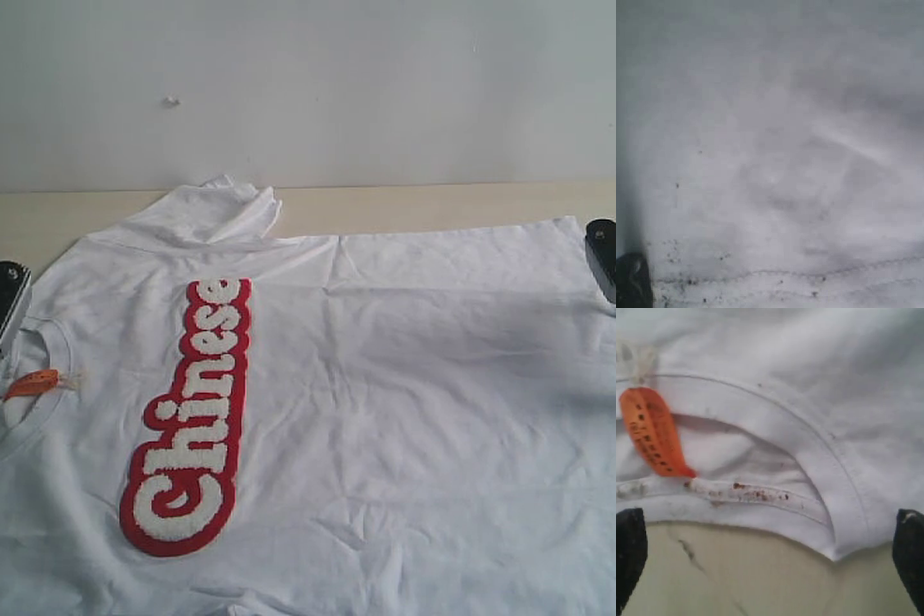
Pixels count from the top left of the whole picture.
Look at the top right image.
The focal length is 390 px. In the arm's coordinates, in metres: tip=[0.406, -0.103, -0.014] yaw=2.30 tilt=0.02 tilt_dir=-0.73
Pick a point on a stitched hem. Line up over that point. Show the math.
Stitched hem: pixel (803, 284)
Spot straight below the gripper: (806, 270)
Gap right in the image ~ -0.001 m
Gap up in the image ~ -0.004 m
Image right, in the arm's axes = (cos(yaw), sin(yaw)) = (cos(2.30), sin(2.30)) = (-0.666, 0.746)
Image up, in the arm's axes = (-sin(yaw), cos(yaw)) = (-0.746, -0.666)
Move = gap right * image right + gap up * image up = -0.001 * (-0.666, 0.746) + (-0.004) * (-0.746, -0.666) = (0.004, 0.002) m
Target = tip + move = (0.406, -0.103) + (0.004, 0.002) = (0.410, -0.101) m
Distance to move = sqrt(0.004**2 + 0.002**2) = 0.004 m
Lined up to begin with (within 0.02 m)? 0.004 < 0.02, so yes
